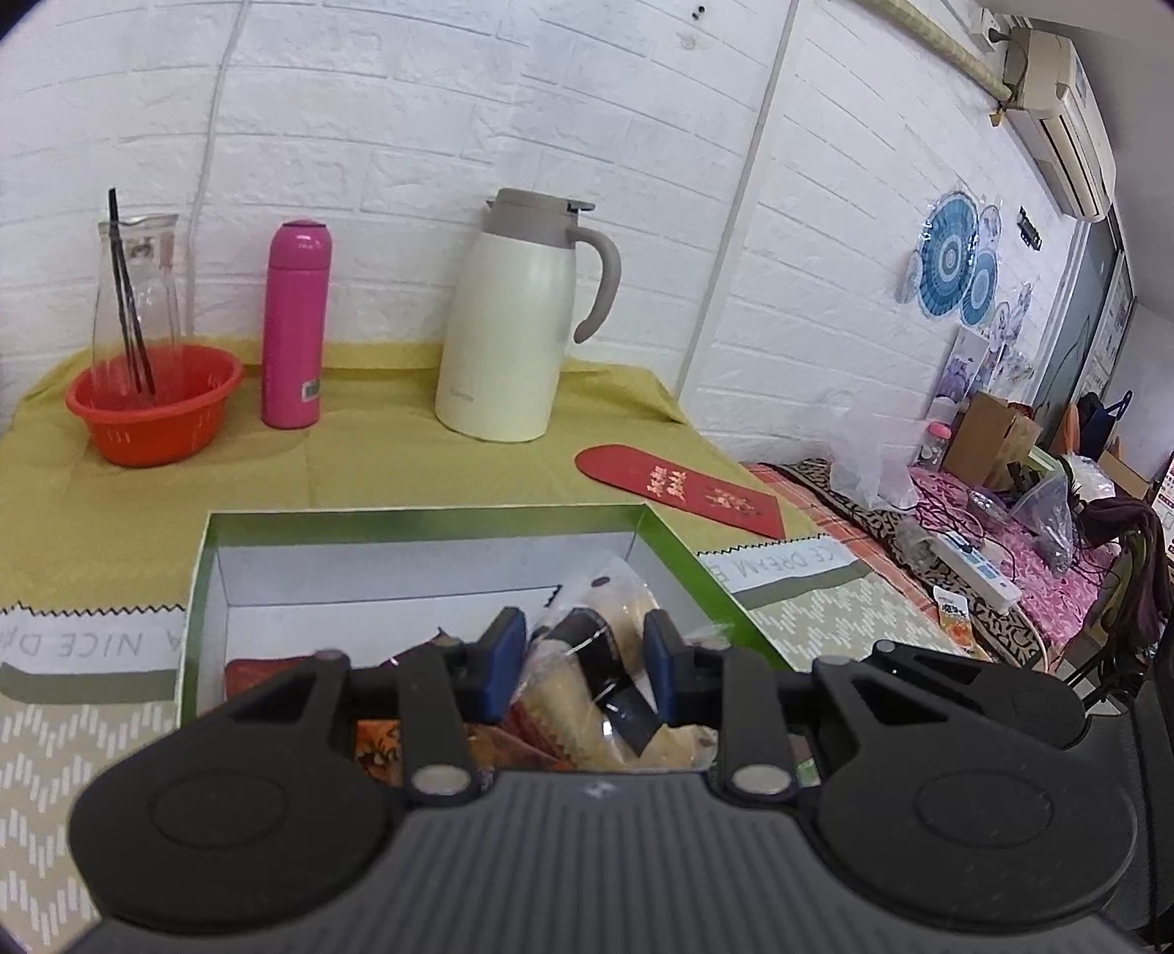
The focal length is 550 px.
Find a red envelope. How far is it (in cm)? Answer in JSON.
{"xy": [676, 489], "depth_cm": 57.1}
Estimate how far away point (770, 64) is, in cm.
58.5
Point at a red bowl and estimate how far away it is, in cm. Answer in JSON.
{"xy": [155, 415], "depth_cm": 31.5}
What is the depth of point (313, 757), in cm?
5.8
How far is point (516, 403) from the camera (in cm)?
56.0
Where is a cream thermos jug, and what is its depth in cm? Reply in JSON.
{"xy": [518, 323], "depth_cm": 52.0}
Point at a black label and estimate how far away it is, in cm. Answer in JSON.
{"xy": [595, 661], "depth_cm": 13.9}
